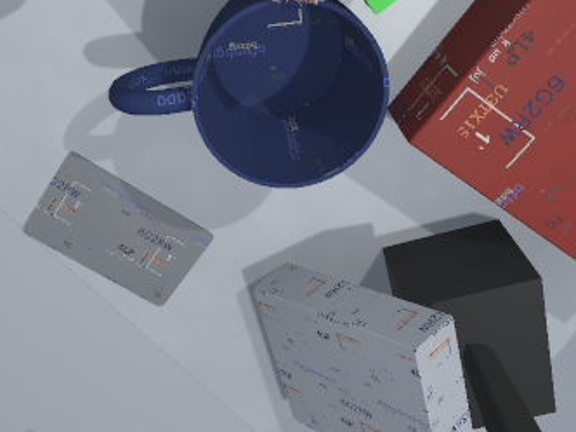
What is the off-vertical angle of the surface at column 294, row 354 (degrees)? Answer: 40 deg
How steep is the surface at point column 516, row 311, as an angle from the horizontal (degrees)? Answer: 0 deg
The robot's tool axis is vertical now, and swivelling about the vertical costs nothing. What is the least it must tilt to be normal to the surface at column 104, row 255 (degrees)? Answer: 0 deg
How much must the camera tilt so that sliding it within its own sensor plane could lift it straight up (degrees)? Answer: 63 deg
